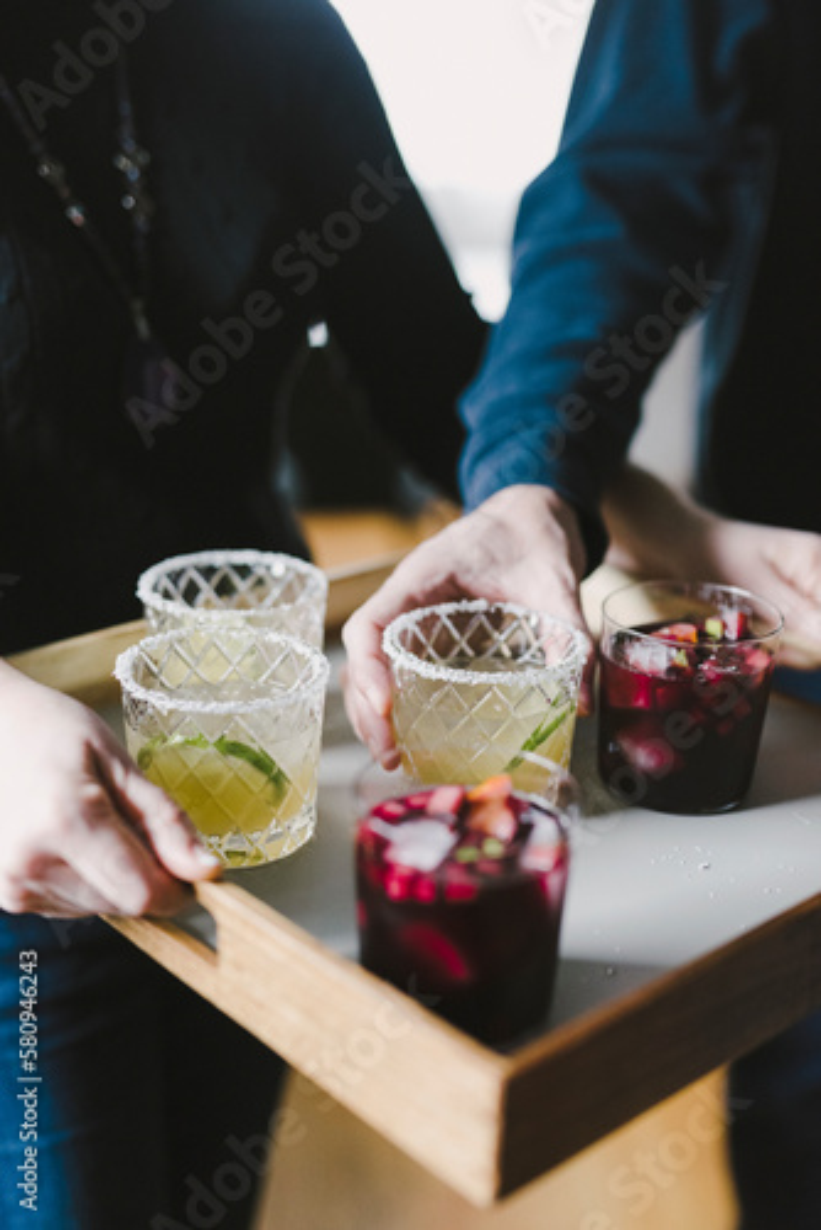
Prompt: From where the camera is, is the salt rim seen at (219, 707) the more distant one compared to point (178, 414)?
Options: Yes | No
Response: No

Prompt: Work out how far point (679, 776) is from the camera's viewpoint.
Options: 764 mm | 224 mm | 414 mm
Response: 764 mm

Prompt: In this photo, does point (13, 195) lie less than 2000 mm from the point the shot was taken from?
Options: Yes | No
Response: Yes

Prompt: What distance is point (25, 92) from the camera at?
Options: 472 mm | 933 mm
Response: 933 mm

